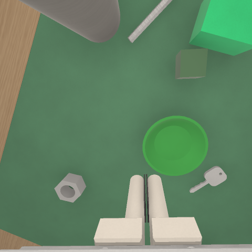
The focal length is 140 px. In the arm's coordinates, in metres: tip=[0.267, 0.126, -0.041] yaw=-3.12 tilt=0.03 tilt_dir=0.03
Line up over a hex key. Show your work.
Hex key: pixel (148, 20)
Spot straight below the gripper: (145, 154)
Offset right in the picture ≈ 0.007 m
Offset up in the picture ≈ 0.144 m
Picture right, in the arm's axes = (cos(yaw), sin(yaw)) = (cos(-3.12), sin(-3.12)) = (-1.000, -0.022)
Picture up, in the arm's axes = (-sin(yaw), cos(yaw)) = (0.022, -1.000)
Move = offset right × picture right + offset up × picture up = 0.007 × (-1.000, -0.022) + 0.144 × (0.022, -1.000) = (-0.004, -0.144) m
Goal = tip + move = (0.267, 0.126) + (-0.004, -0.144) = (0.263, -0.018) m
Distance to move = √((-0.004)² + (-0.144)²) = 0.144 m
Lined up to begin with (within 0.02 m)? 0.144 ≥ 0.02, so no
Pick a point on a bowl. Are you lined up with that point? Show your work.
Bowl: pixel (175, 145)
Spot straight below the gripper: (145, 154)
Offset right in the picture ≈ 0.038 m
Offset up in the picture ≈ 0.005 m
Picture right, in the arm's axes = (cos(yaw), sin(yaw)) = (cos(-3.12), sin(-3.12)) = (-1.000, -0.022)
Picture up, in the arm's axes = (-sin(yaw), cos(yaw)) = (0.022, -1.000)
Move = offset right × picture right + offset up × picture up = 0.038 × (-1.000, -0.022) + 0.005 × (0.022, -1.000) = (-0.038, -0.006) m
Goal = tip + move = (0.267, 0.126) + (-0.038, -0.006) = (0.229, 0.120) m
Distance to move = √((-0.038)² + (-0.006)²) = 0.038 m
Lined up (within 0.02 m)? 0.038 ≥ 0.02, so no
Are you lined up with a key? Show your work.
Key: pixel (211, 178)
Spot straight below the gripper: (145, 154)
Offset right in the picture ≈ 0.088 m
Offset up in the picture ≈ -0.044 m
Picture right, in the arm's axes = (cos(yaw), sin(yaw)) = (cos(-3.12), sin(-3.12)) = (-1.000, -0.022)
Picture up, in the arm's axes = (-sin(yaw), cos(yaw)) = (0.022, -1.000)
Move = offset right × picture right + offset up × picture up = 0.088 × (-1.000, -0.022) + (-0.044) × (0.022, -1.000) = (-0.089, 0.042) m
Goal = tip + move = (0.267, 0.126) + (-0.089, 0.042) = (0.178, 0.168) m
Distance to move = √((-0.089)² + 0.042²) = 0.098 m
Lined up (within 0.02 m)? 0.098 ≥ 0.02, so no
